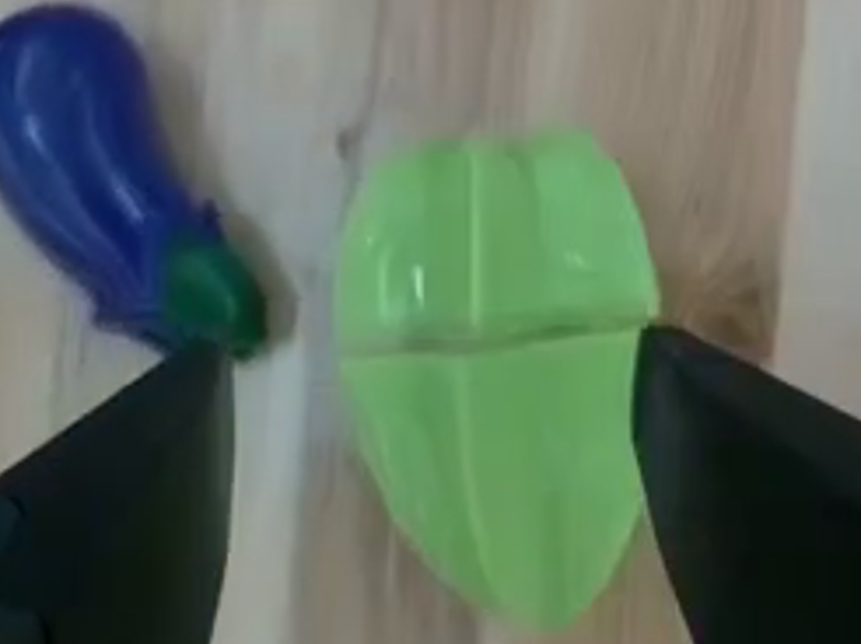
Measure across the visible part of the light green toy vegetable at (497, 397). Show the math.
Real size ≈ 7.2 cm
Opposite edges: (497, 141), (497, 614)
Size in pixels = 614 − 141 = 473 px
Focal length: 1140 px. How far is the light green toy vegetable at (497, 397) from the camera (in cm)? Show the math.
Distance from the camera = focal length × real size / size in pixels = 1140 × 7.2 / 473 = 17.4 cm
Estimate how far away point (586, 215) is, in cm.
17.1
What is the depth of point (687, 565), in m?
0.094
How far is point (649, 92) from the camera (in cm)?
20.4
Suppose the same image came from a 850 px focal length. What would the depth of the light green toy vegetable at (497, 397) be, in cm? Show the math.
Distance from the camera = focal length × real size / size in pixels = 850 × 7.2 / 473 = 12.9 cm
